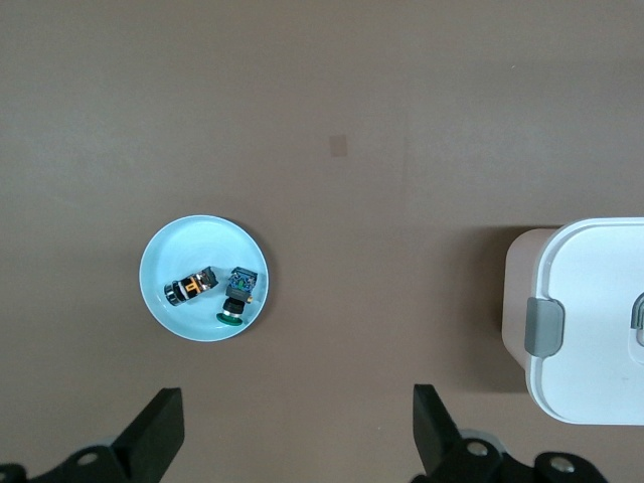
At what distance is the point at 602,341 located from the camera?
1.379 feet

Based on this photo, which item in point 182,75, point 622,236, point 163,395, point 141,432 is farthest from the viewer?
point 182,75

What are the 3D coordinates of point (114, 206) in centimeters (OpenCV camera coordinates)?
(-30.6, -5.7, 56.2)

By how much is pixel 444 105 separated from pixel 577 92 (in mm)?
187

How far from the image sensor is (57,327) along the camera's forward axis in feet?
1.920

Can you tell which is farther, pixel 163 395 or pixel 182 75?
pixel 182 75

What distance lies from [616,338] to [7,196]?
80.8 centimetres

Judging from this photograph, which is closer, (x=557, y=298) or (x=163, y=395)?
(x=163, y=395)

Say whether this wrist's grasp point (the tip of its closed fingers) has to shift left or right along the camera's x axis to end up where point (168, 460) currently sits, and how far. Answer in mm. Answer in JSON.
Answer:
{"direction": "left", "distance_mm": 45}

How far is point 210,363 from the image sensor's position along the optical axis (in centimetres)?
59.2

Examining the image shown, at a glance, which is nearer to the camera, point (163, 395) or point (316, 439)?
point (163, 395)

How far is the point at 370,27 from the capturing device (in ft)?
1.737

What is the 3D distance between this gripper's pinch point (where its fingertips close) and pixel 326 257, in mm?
409

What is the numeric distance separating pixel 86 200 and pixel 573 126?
705 mm

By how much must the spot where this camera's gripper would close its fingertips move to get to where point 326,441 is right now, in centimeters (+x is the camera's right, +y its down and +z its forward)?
(1.2, 24.3, 44.2)

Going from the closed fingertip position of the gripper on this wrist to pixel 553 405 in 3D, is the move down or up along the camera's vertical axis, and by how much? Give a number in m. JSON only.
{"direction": "down", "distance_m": 0.116}

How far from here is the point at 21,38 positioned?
533 millimetres

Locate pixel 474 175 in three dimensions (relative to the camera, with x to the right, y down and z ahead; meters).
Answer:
(0.213, -0.100, 0.554)

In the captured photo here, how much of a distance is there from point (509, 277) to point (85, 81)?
0.651 metres

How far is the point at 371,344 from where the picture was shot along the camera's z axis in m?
0.587

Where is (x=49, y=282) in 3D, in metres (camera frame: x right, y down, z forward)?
(-0.411, 0.054, 0.576)

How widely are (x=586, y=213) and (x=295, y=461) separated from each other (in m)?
0.577

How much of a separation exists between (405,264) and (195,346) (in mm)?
338

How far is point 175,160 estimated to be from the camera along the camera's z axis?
0.553 meters

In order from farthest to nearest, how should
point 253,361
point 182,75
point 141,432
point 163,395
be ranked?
point 253,361 → point 182,75 → point 163,395 → point 141,432

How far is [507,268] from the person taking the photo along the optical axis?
551 mm

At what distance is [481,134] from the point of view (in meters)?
0.547
